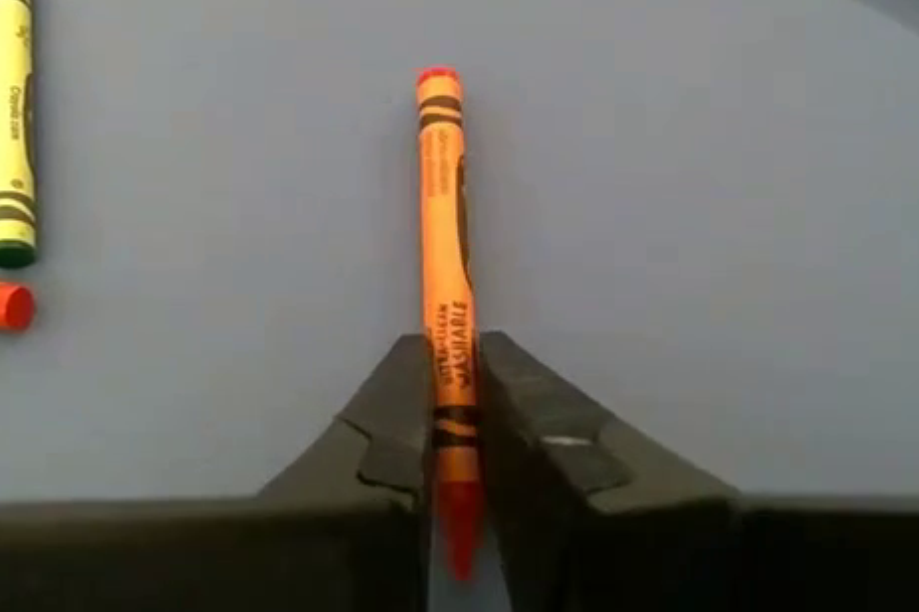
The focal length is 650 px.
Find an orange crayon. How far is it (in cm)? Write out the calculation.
Position in the image: (442, 201)
Edge pixels: (437, 68), (461, 578)
Size in pixels = √((461 - 437)² + (578 - 68)²) = 511 px
True size ≈ 8.8 cm
Distance from the camera = focal length · true size / size in pixels = 650 · 8.8 / 511 = 11.2 cm
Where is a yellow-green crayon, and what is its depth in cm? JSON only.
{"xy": [8, 207], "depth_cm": 11.7}
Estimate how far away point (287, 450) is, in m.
0.104
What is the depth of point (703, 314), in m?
0.110
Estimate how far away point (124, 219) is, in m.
0.123
